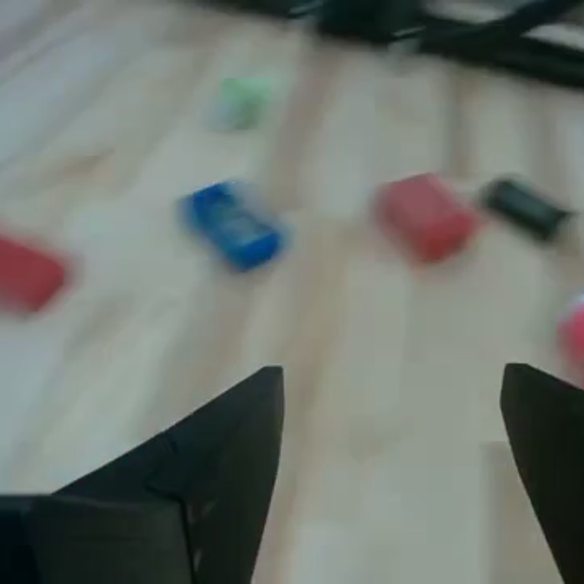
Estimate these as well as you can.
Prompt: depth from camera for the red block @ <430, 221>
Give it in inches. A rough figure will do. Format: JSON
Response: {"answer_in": 14}

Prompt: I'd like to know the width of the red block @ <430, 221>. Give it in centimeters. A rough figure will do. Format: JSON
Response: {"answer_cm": 6}

